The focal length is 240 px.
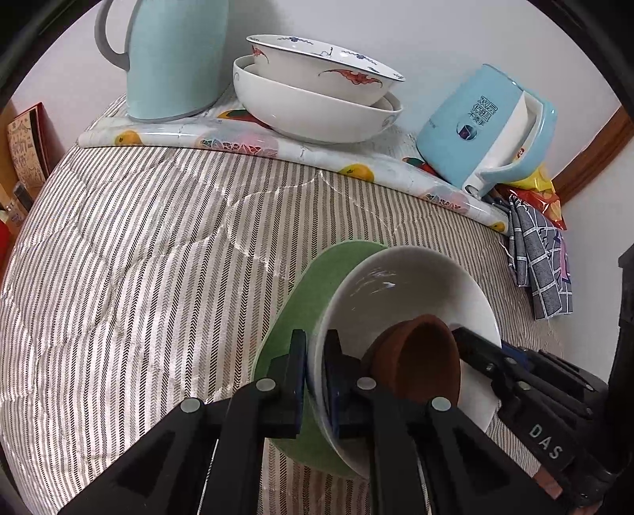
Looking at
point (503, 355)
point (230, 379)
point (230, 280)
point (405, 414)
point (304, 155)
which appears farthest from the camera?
point (304, 155)

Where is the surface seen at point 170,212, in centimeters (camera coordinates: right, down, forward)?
(-11.5, -5.0, 16.7)

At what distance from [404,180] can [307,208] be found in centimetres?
11.7

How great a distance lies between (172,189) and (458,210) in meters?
0.32

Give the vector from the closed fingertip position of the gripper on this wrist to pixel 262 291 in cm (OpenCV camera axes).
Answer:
(-3.4, -2.3, 3.5)

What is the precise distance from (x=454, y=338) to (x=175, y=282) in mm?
180

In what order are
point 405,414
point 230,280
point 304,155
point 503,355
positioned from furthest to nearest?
point 304,155
point 230,280
point 503,355
point 405,414

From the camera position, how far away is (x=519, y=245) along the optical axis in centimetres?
26.4

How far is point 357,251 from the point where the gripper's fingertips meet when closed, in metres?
0.06

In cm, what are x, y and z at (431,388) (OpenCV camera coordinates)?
(6.6, 6.4, 11.5)

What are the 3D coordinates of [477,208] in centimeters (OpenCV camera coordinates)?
(21.9, -9.0, 26.3)

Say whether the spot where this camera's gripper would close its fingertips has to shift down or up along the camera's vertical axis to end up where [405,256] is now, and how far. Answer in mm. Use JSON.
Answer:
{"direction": "up", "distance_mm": 44}

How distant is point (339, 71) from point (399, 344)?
0.671 feet

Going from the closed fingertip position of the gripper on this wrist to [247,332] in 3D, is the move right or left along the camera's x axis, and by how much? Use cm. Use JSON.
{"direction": "left", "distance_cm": 4.2}

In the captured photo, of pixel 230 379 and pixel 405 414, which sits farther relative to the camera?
pixel 230 379

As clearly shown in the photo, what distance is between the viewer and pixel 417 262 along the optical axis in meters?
0.12

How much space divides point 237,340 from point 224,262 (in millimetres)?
57

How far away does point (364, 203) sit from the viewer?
0.23 metres

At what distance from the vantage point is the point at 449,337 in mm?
117

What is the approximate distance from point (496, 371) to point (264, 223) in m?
0.19

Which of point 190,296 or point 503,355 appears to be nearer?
point 503,355

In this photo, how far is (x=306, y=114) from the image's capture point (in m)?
0.17

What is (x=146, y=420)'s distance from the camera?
0.347ft

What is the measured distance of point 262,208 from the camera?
0.19 metres

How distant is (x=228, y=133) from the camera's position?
0.19 meters

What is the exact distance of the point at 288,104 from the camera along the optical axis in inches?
6.44

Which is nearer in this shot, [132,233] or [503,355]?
[503,355]
